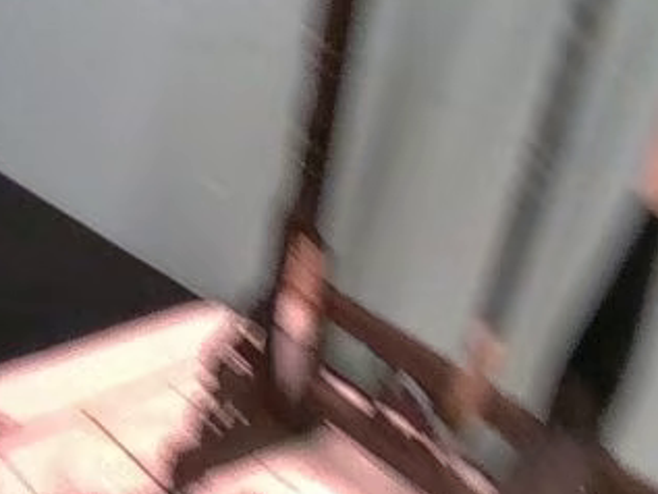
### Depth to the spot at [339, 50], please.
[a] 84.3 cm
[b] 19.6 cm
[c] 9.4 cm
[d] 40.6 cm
[d]

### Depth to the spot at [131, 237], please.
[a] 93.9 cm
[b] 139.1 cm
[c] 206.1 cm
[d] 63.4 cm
[d]

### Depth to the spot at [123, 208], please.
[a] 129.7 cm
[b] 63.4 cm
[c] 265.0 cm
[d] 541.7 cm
[b]

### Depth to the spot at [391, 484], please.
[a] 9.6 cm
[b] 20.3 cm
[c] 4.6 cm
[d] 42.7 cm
[d]

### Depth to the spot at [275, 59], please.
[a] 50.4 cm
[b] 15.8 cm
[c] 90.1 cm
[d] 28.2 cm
[a]

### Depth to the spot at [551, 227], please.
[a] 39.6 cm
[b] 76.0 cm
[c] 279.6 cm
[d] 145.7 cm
[a]

